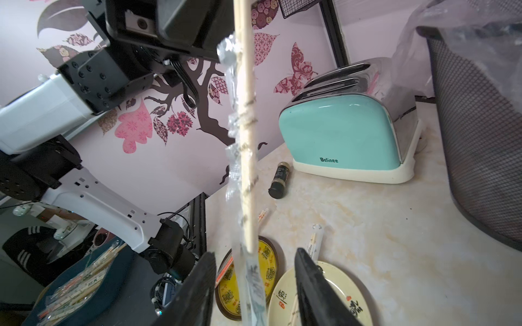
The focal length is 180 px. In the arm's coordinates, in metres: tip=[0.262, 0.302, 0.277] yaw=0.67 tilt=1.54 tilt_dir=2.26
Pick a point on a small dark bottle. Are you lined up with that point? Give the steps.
Small dark bottle: pixel (279, 180)
Going straight down, the gripper lands: below the image
Offset right in the image ~ -0.038 m
Offset up in the image ~ 0.362 m
Image right, in the arm's axes = (cos(yaw), sin(yaw)) = (cos(0.67), sin(0.67)) = (0.784, 0.621)
Image up, in the arm's axes = (-sin(yaw), cos(yaw)) = (-0.621, 0.784)
Move = offset right * image right + offset up * image up = -0.038 * (0.784, 0.621) + 0.362 * (-0.621, 0.784) = (-0.255, 0.260) m
Target = tip + move = (0.262, 0.302) + (-0.255, 0.260) = (0.007, 0.562) m
Distance to move = sqrt((-0.255)**2 + 0.260**2) = 0.364 m
Lined up (within 0.02 m)? 0.364 >= 0.02, so no
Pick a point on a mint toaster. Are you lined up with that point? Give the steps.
Mint toaster: pixel (339, 135)
Going straight down, the gripper lands: below the image
Offset right in the image ~ 0.126 m
Offset up in the image ~ 0.288 m
Image right, in the arm's axes = (cos(yaw), sin(yaw)) = (cos(0.67), sin(0.67)) = (0.784, 0.621)
Image up, in the arm's axes = (-sin(yaw), cos(yaw)) = (-0.621, 0.784)
Move = offset right * image right + offset up * image up = 0.126 * (0.784, 0.621) + 0.288 * (-0.621, 0.784) = (-0.080, 0.304) m
Target = tip + move = (0.262, 0.302) + (-0.080, 0.304) = (0.182, 0.606) m
Distance to move = sqrt((-0.080)**2 + 0.304**2) = 0.314 m
Lined up (within 0.02 m)? 0.314 >= 0.02, so no
